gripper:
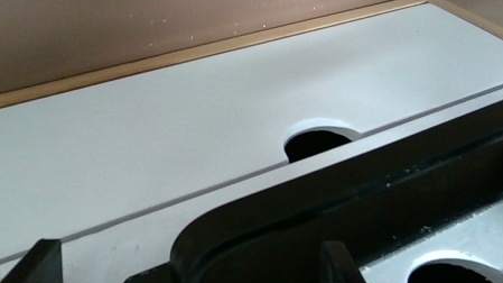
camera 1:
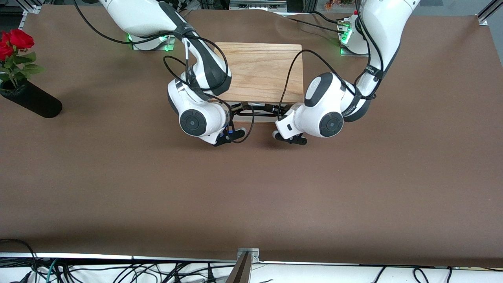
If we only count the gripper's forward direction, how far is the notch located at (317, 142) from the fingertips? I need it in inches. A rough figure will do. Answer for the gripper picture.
About 2 in.

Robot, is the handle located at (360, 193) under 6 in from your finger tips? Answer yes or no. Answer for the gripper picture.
Yes.

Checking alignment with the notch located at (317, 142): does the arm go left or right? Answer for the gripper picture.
Right.

